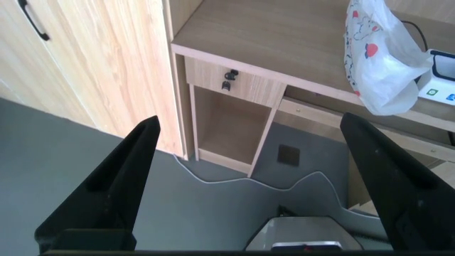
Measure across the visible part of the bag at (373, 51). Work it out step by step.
Actual span ~ 24.6 cm
Edges: (346, 20), (415, 101)
Span in pixels = sqrt((415 - 346)**2 + (101 - 20)**2) = 106 px
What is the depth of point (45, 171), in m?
1.068
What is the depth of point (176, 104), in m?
0.757
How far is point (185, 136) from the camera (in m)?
0.933
